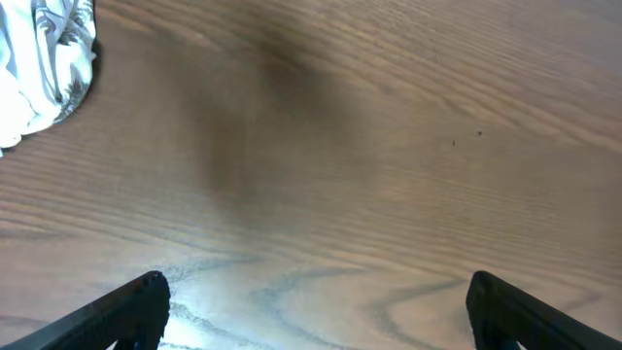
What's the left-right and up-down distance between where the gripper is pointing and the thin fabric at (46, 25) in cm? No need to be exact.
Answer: left 18 cm, up 7 cm
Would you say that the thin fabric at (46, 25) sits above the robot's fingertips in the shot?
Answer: yes
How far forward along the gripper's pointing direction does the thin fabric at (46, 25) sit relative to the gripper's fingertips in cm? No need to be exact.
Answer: about 17 cm
